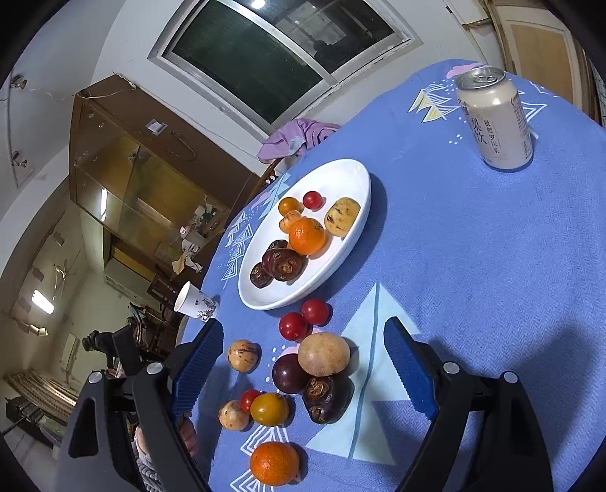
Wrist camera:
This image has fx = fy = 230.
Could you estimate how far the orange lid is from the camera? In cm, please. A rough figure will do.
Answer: The camera can't see the orange lid from here.
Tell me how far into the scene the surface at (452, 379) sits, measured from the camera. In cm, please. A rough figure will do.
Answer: I'd estimate 6 cm.
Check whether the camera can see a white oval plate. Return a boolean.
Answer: True
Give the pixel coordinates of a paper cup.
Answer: (195, 303)
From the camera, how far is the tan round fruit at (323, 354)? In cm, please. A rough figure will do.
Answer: Around 17 cm.
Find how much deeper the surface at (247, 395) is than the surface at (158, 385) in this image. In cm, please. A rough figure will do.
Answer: Just about 16 cm.
